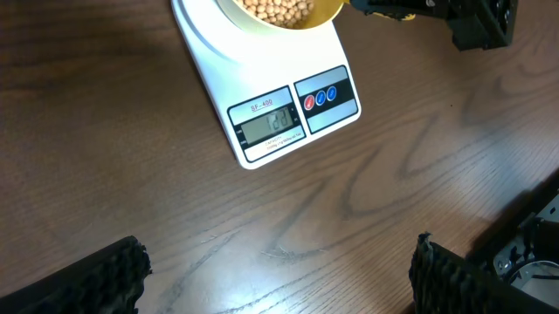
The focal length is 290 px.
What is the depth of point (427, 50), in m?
0.386
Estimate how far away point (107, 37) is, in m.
0.241
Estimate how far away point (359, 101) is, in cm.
33.8
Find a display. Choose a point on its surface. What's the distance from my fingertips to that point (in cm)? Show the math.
Where the fingertips would meet: at (279, 257), depth ≈ 9.5 cm
Display: at (268, 125), depth ≈ 27.3 cm
Ahead = object depth - fingertip depth = 27.3 - 9.5 = 17.8 cm
Right of the fingertips ≈ -1.2 cm
Down from the fingertips ≈ -6.4 cm
Straight-line distance = √(ahead² + right² + down²) = √(17.8² + (-1.2)² + (-6.4)²) = 19.0 cm
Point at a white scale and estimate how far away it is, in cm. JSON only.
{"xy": [278, 81], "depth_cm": 27.4}
